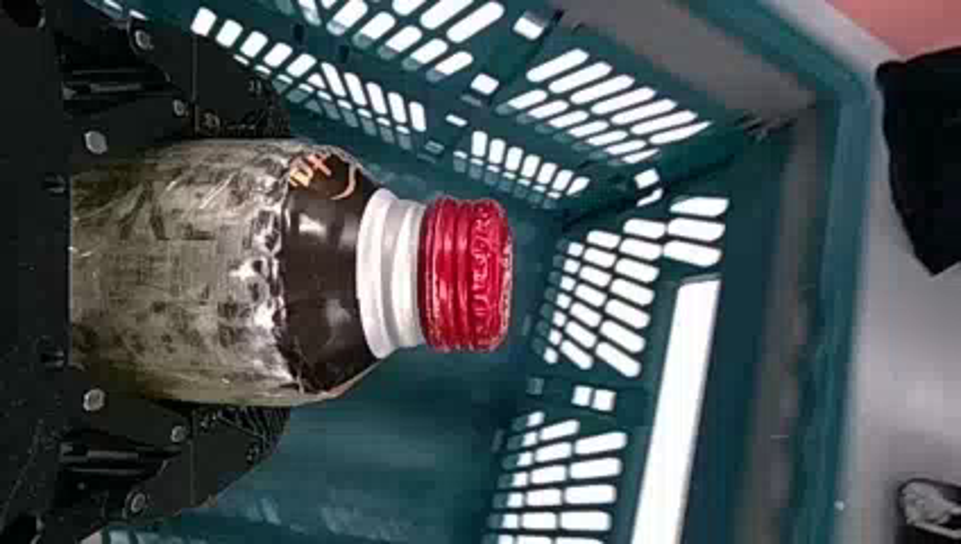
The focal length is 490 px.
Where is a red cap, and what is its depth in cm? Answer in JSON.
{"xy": [465, 273], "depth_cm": 12.7}
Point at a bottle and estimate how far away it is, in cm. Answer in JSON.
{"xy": [261, 273], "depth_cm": 11.7}
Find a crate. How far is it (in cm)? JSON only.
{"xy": [651, 119], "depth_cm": 25.4}
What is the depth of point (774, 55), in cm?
19.5
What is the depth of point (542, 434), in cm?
34.6
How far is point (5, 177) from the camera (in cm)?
8.2
